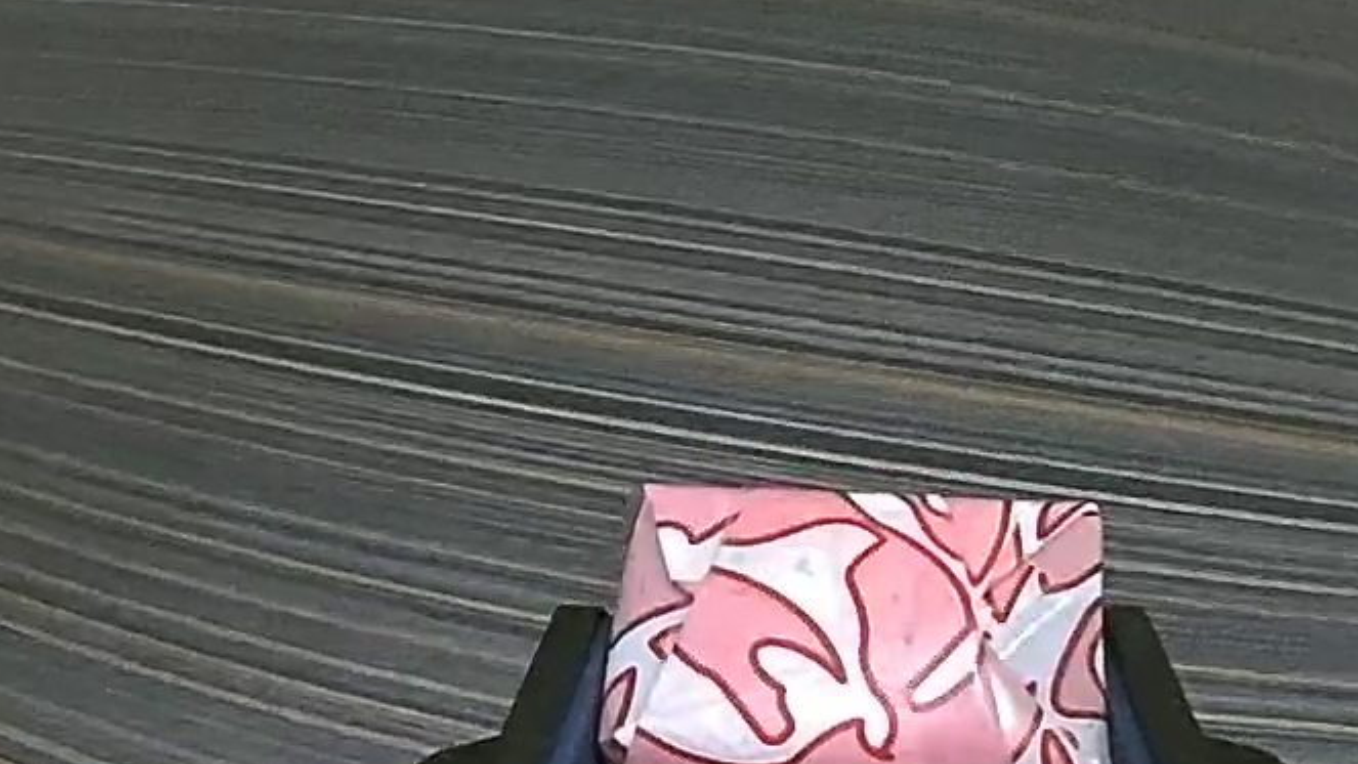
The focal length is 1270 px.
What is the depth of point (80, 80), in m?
0.19
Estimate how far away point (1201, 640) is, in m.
0.14
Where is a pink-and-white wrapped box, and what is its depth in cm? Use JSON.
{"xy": [865, 681], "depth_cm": 10.3}
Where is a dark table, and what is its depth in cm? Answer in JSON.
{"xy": [855, 76], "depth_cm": 19.7}
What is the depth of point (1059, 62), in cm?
20.3
